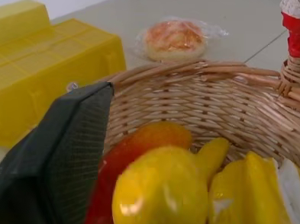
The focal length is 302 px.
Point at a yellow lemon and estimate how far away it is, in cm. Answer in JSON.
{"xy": [160, 207], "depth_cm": 15.3}
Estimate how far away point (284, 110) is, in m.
0.21
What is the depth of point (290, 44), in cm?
18.0
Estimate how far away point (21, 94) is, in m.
0.28
